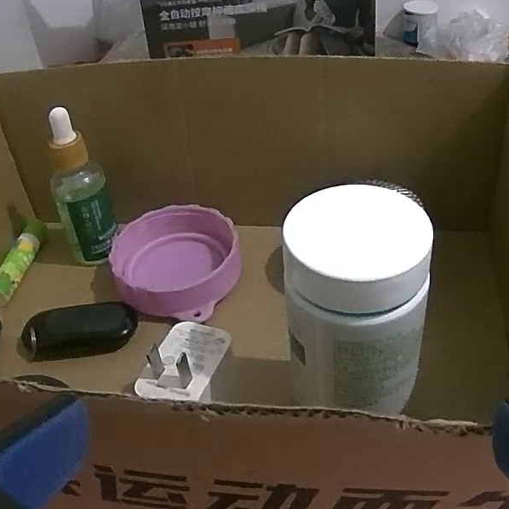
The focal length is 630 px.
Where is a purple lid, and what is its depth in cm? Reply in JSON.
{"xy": [176, 261], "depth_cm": 36.8}
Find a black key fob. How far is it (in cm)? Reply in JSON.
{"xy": [78, 331], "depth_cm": 32.4}
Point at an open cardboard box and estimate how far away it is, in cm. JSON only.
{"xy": [281, 500], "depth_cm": 19.1}
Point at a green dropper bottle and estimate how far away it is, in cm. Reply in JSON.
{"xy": [81, 197], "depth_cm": 35.2}
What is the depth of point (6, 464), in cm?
8.6
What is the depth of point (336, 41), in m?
1.14
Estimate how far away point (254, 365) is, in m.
0.31
